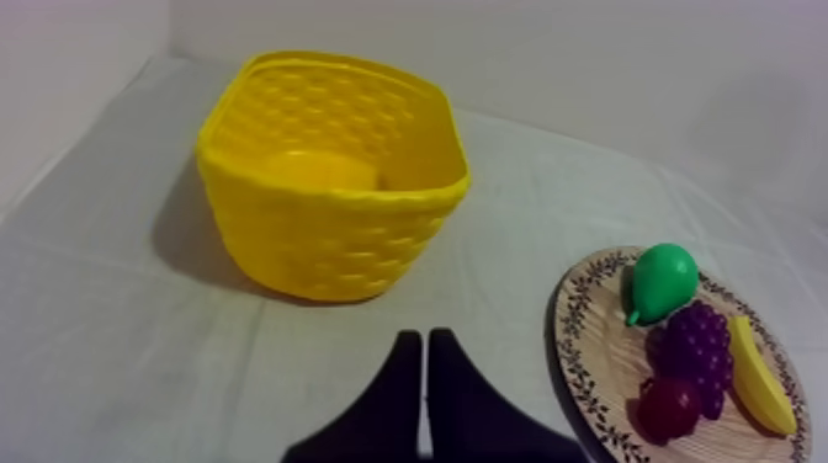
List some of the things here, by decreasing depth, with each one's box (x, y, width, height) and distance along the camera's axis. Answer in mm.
1. green pear: [626, 244, 73, 81], 405 mm
2. patterned round plate: [554, 248, 257, 215], 366 mm
3. purple grape bunch: [659, 300, 74, 120], 349 mm
4. yellow banana: [728, 316, 69, 119], 340 mm
5. red apple: [637, 378, 64, 64], 303 mm
6. yellow plastic basket: [196, 52, 273, 250], 300 mm

